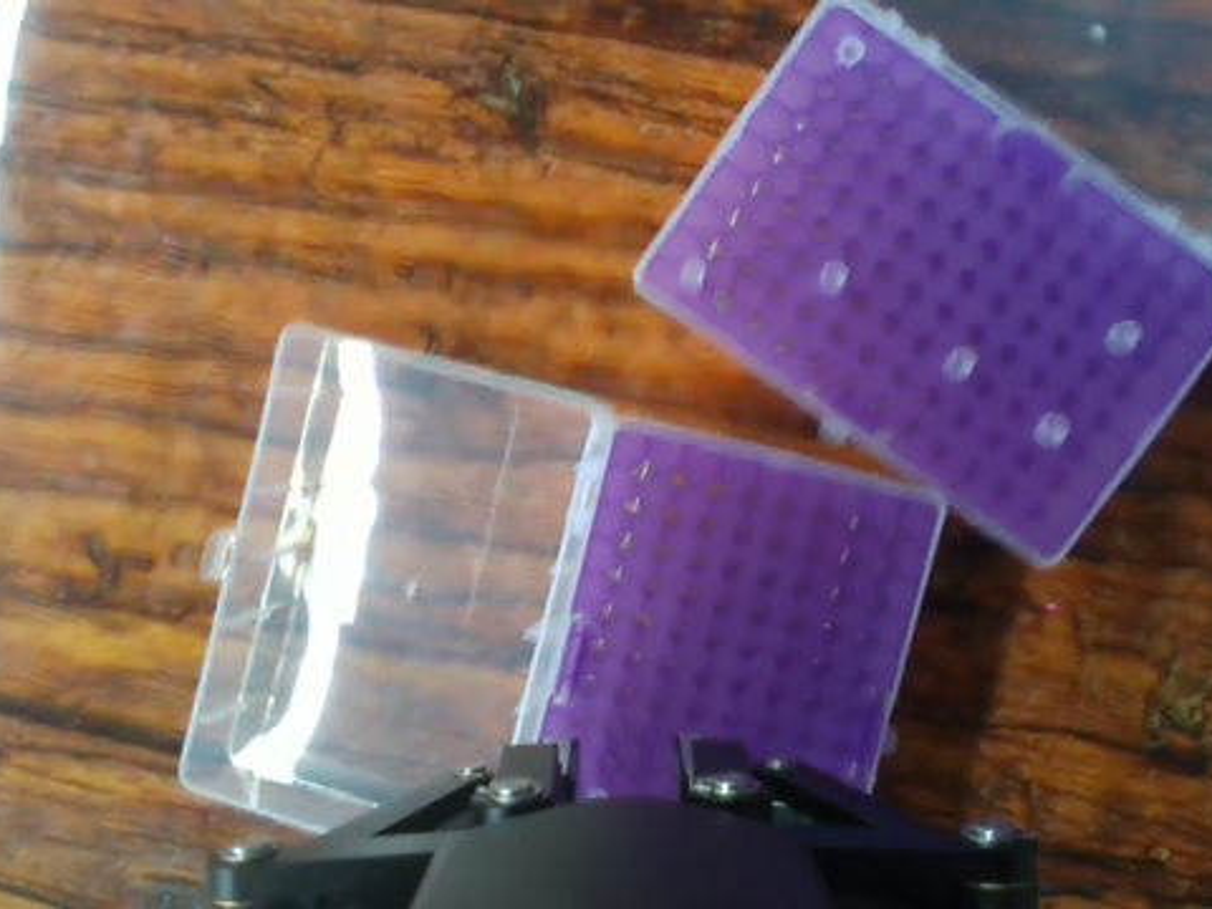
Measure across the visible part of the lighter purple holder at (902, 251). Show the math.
Actual span ~ 12.1 cm
Opposite edges: (733, 130), (1154, 430)
Apparent span = sqrt((1154 - 733)**2 + (430 - 130)**2) = 517 px
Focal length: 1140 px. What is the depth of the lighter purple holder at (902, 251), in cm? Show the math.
Distance from the camera = focal length * actual span / apparent span = 1140 * 12.1 / 517 = 26.7 cm
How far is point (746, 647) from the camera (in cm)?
27.1
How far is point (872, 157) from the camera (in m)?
0.265
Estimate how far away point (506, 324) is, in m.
0.311
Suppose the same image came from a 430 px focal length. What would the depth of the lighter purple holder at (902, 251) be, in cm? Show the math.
Distance from the camera = focal length * actual span / apparent span = 430 * 12.1 / 517 = 10.1 cm
